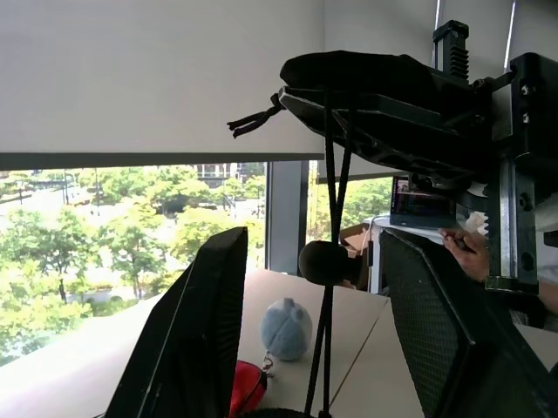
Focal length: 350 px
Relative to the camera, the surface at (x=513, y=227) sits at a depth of 12.6 cm.
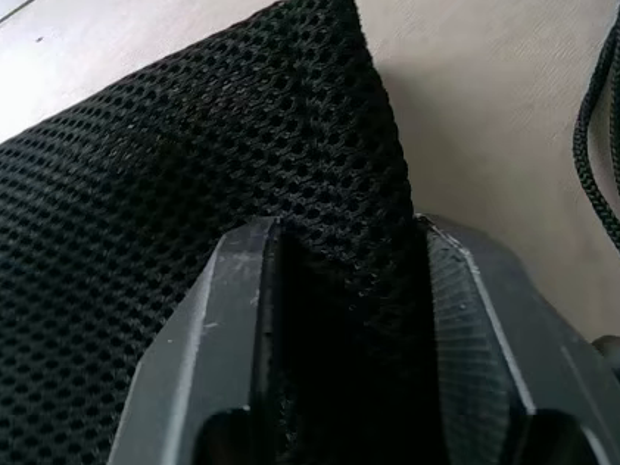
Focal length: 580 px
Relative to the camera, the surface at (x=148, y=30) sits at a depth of 16.4 cm.
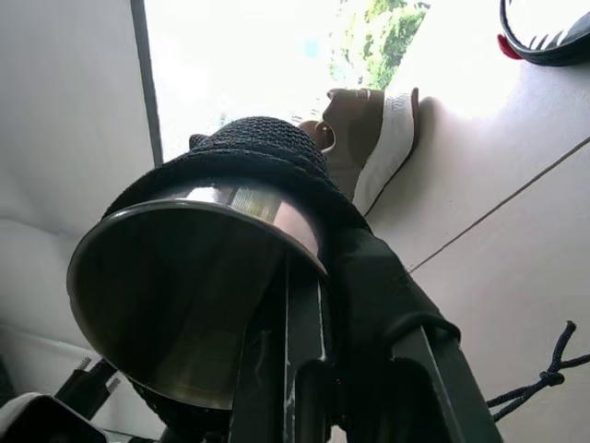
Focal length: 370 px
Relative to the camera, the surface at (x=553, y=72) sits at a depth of 21.9 cm.
